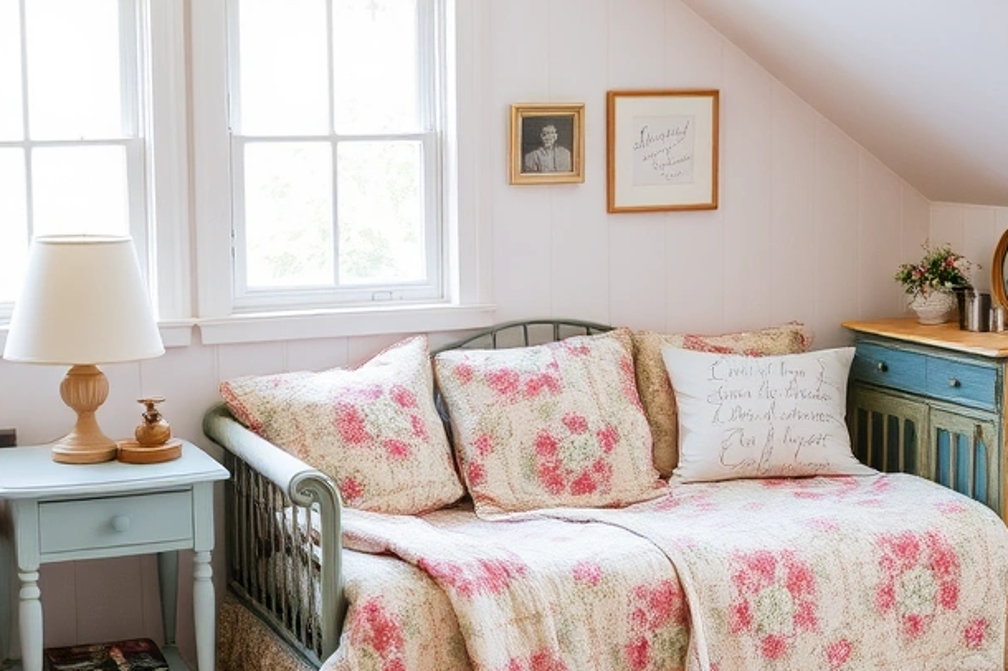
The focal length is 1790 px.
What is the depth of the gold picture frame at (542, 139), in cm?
489.1
